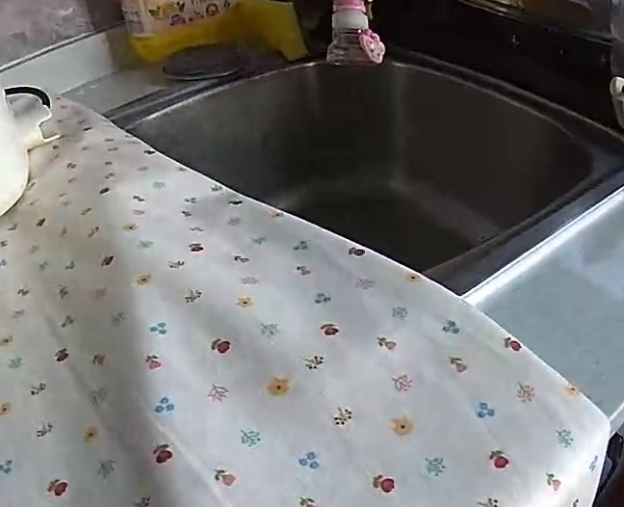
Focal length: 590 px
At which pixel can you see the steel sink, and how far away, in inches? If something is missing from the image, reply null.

[383, 163], 24.5 inches

